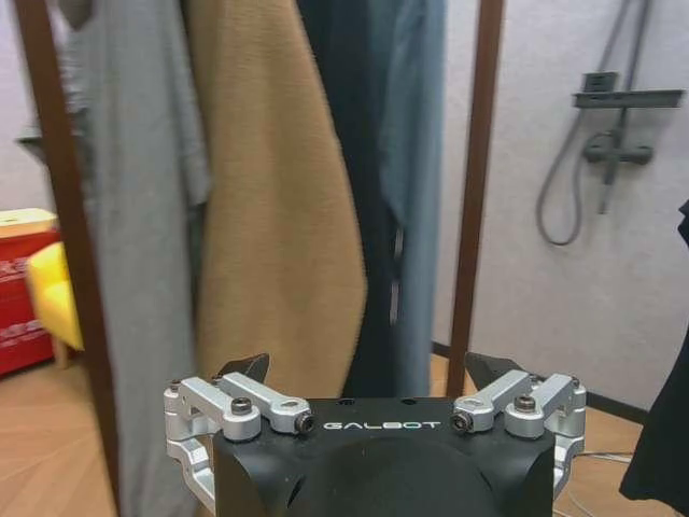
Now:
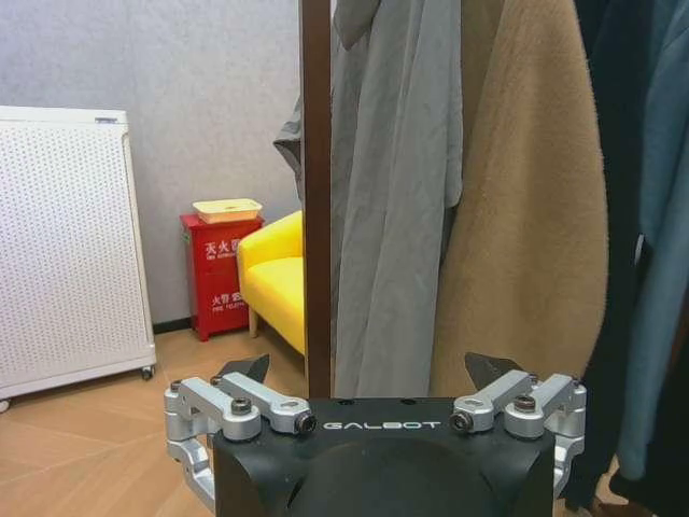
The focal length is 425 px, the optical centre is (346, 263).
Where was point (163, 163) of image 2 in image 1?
out of view
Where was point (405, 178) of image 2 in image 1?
[131, 176]
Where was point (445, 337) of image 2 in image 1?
[210, 341]
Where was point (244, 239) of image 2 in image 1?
[34, 257]
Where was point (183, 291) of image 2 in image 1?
out of view
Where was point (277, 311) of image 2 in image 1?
hidden
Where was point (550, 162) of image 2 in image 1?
[291, 153]
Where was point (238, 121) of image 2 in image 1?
[8, 115]
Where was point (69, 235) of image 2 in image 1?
out of view
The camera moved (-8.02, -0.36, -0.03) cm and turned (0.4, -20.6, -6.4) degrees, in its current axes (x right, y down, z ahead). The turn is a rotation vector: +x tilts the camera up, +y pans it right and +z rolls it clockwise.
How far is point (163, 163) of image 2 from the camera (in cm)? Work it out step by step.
In image 1: out of view, so can't triangulate
Depth by eye: about 186.4 cm
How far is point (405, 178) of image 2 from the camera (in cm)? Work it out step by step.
In image 1: (131, 176)
Lens distortion: small
With the camera's turn undone = (131, 176) rotated by (-0.4, 20.6, 6.4) degrees = (309, 175)
Shift in x = 309 - 405 = -96 px
Pixels from centre = 309 - 346 = -37 px
Depth = (focal length * move right - pixels from centre * move ahead) / shift = (425 * (-8.02) - (-37) * (-0.03)) / (-96) = (-3408.5 - 1.11) / (-96) = -3409.61 / (-96) = 35.5 cm
